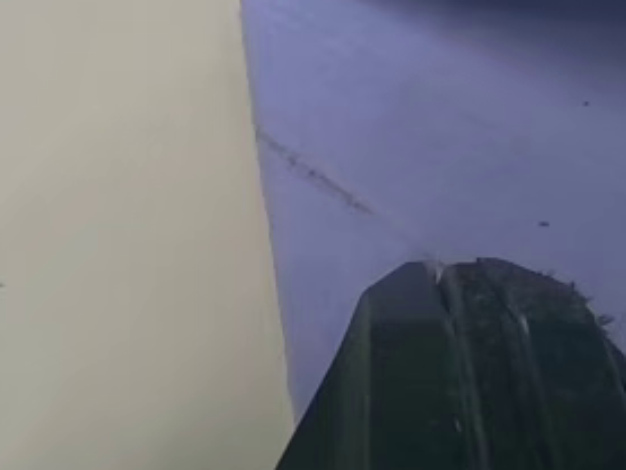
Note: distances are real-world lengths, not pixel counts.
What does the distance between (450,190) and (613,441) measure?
1.89 inches

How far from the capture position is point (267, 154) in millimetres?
115

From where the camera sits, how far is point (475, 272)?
7.9 centimetres

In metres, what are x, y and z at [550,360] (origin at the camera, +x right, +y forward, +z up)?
(0.018, 0.066, -0.009)

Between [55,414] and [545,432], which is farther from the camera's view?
[55,414]

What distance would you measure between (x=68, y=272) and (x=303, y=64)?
4.0cm

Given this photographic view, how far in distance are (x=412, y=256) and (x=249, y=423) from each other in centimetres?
2.6

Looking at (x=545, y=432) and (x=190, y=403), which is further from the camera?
(x=190, y=403)

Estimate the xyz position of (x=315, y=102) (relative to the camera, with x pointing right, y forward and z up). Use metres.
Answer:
(0.000, 0.116, 0.017)

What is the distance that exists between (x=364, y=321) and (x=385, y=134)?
4.2cm

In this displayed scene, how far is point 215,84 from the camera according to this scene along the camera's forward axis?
4.84 inches

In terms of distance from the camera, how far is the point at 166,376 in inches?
3.87

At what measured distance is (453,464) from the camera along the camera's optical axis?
5.9 cm

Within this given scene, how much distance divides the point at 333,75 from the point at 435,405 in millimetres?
64

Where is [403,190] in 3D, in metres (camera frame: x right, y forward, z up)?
(0.011, 0.105, 0.005)

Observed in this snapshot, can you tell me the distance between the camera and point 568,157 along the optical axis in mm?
105

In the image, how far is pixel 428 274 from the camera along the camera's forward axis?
80mm

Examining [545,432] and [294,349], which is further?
[294,349]

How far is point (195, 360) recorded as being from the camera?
0.099 m

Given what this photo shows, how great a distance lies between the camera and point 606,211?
100 millimetres

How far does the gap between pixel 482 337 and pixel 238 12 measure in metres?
0.076
